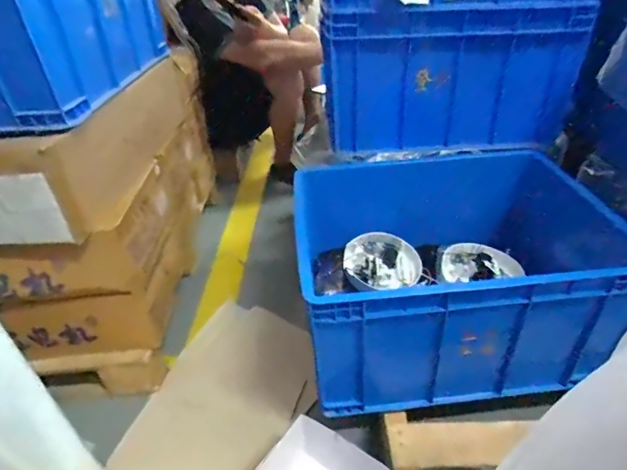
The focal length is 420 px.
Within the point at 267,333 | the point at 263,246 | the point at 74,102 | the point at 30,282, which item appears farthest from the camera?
the point at 263,246

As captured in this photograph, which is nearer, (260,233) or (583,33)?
(583,33)

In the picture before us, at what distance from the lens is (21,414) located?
1.885 feet

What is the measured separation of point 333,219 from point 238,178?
864mm

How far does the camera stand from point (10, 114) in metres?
0.635

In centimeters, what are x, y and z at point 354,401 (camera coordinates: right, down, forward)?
(7.1, 28.7, 72.1)

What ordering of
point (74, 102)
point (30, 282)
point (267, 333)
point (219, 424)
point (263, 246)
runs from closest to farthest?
point (74, 102) < point (30, 282) < point (219, 424) < point (267, 333) < point (263, 246)

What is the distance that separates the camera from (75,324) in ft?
2.711

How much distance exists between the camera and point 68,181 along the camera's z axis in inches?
25.92

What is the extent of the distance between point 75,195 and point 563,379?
0.874 meters

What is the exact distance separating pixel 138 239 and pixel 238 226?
55.5 centimetres

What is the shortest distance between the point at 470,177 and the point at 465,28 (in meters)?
0.309

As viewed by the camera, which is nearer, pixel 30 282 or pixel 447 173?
pixel 30 282

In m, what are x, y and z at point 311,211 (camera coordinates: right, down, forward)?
(-0.004, -0.058, 1.025)

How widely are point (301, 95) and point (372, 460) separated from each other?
1.191 metres

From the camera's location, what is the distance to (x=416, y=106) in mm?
912

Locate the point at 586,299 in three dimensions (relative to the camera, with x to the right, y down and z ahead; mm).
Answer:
(408, 96, 607)

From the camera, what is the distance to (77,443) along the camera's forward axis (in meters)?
0.669

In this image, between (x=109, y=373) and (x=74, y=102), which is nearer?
(x=74, y=102)

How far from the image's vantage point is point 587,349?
678mm

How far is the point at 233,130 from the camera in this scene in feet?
5.499

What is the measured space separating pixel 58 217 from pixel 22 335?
33.3 cm

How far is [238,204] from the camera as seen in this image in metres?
1.840
